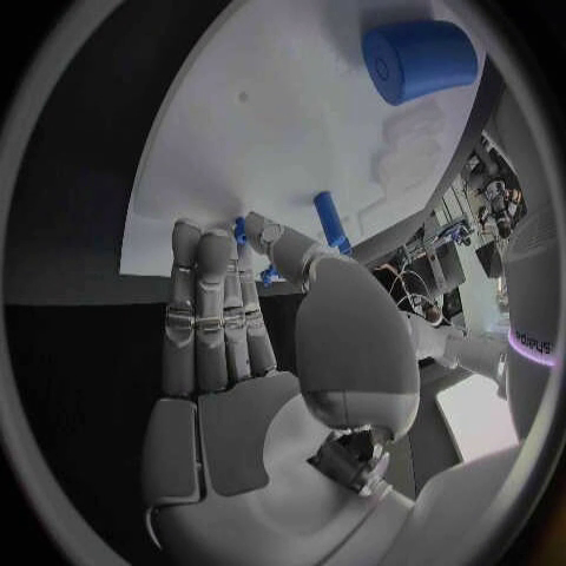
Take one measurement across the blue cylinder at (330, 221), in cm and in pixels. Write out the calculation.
True span ≈ 4.1 cm
Endpoints: (321, 192), (338, 246)
Apparent span = √((338 - 321)² + (246 - 192)²) = 57 px
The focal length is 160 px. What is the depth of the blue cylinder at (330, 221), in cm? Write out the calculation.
Depth = focal length · true span / apparent span = 160 · 4.1 / 57 = 11.5 cm
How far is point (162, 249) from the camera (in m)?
0.126
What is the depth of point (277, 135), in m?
0.074
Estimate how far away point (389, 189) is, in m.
0.157
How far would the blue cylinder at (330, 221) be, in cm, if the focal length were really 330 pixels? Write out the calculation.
Depth = focal length · true span / apparent span = 330 · 4.1 / 57 = 23.7 cm
